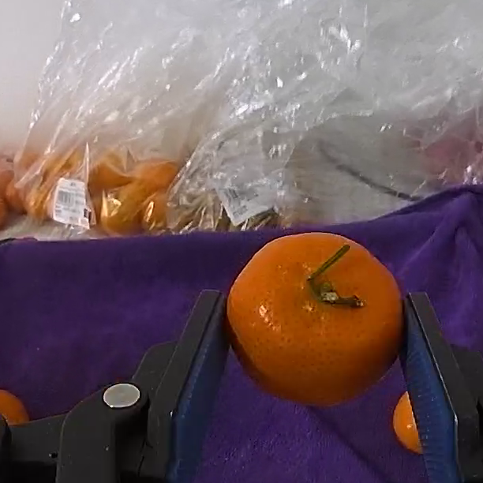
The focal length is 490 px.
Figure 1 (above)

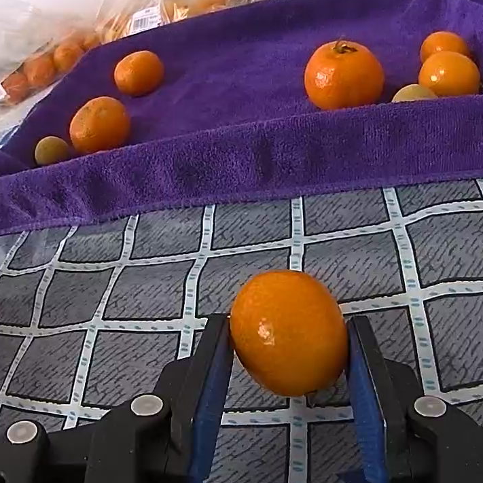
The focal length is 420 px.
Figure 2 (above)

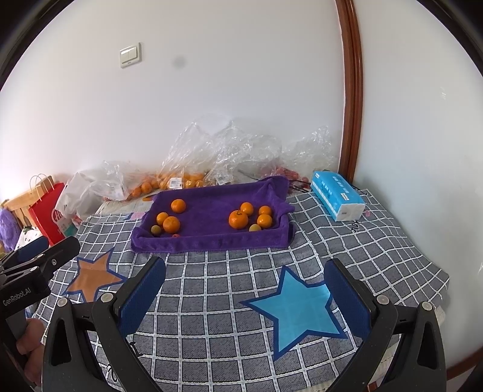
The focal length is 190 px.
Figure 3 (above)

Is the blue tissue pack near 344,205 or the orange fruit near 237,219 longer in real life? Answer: blue tissue pack
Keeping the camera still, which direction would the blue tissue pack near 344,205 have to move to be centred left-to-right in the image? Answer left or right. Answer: left
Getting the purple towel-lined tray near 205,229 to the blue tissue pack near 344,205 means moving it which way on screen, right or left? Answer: right
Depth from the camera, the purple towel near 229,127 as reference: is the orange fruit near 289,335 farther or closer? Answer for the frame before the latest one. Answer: closer
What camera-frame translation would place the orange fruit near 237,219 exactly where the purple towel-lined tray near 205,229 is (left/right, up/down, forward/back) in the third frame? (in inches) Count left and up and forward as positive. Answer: [3.0, -1.0, 0.8]
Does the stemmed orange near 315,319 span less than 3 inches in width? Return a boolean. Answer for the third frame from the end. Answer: True
